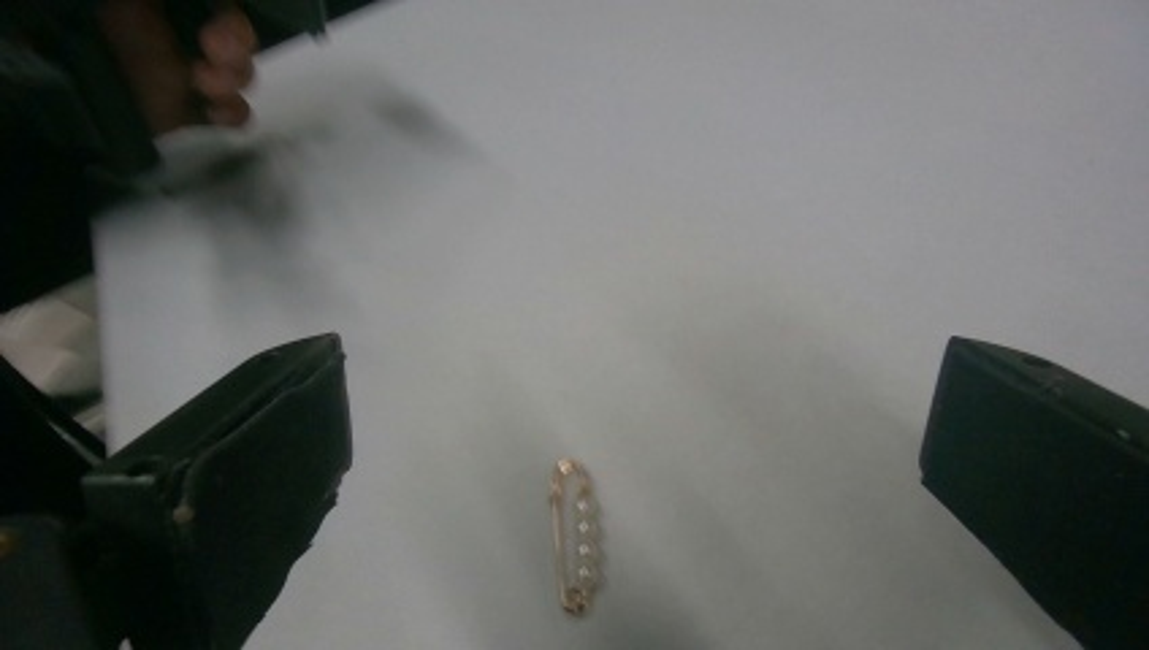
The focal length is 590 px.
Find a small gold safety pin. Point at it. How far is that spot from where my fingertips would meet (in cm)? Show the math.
Where the fingertips would meet: pixel (620, 358), depth: about 11.2 cm
Small gold safety pin: pixel (575, 553), depth: about 14.9 cm
Ahead = object depth - fingertip depth = 14.9 - 11.2 = 3.7 cm
Right of the fingertips: about -0.8 cm
Down from the fingertips: about 5.2 cm
Straight-line distance = sqrt(ahead^2 + right^2 + down^2) = sqrt(3.7^2 + (-0.8)^2 + 5.2^2) = 6.4 cm
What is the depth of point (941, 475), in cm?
8.5
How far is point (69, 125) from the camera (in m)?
0.167
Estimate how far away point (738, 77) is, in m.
0.271
